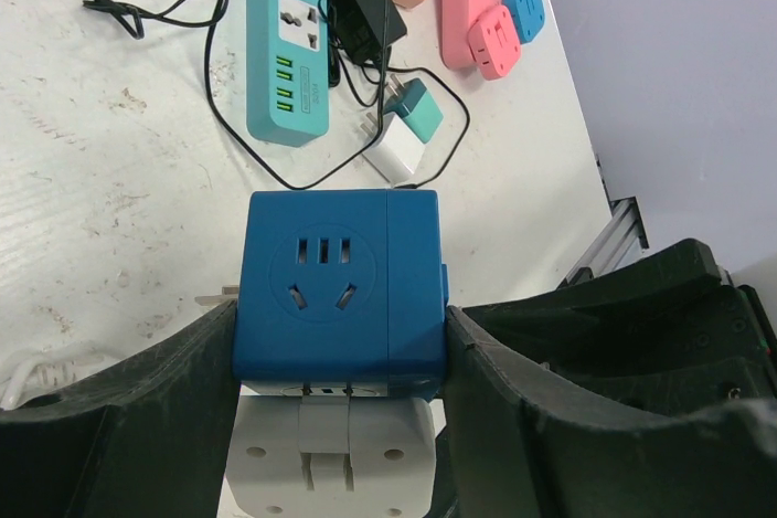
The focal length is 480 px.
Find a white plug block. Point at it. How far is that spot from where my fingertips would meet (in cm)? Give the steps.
Where the fingertips would meet: pixel (341, 313), depth ≈ 14.9 cm
White plug block: pixel (394, 154), depth ≈ 39.1 cm
Forward = object depth - fingertip depth = 39.1 - 14.9 = 24.2 cm
Right of the fingertips ≈ 3.5 cm
Down from the fingertips ≈ -10.2 cm
Total distance = sqrt(forward^2 + right^2 + down^2) = sqrt(24.2^2 + 3.5^2 + (-10.2)^2) = 26.5 cm
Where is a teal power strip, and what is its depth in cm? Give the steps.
Pixel: (287, 31)
Opposite edges: (246, 67), (327, 67)
Apparent size = 327 - 246 = 81 px
Real size ≈ 5.7 cm
Distance from the camera = focal length * real size / apparent size = 480 * 5.7 / 81 = 33.8 cm
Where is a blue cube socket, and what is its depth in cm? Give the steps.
Pixel: (342, 297)
Opposite edges: (241, 282), (447, 295)
Apparent size = sqrt((447 - 241)^2 + (295 - 282)^2) = 206 px
Real size ≈ 5.8 cm
Distance from the camera = focal length * real size / apparent size = 480 * 5.8 / 206 = 13.5 cm
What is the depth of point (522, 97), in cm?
57.9
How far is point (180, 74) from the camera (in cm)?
30.5
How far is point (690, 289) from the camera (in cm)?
20.4
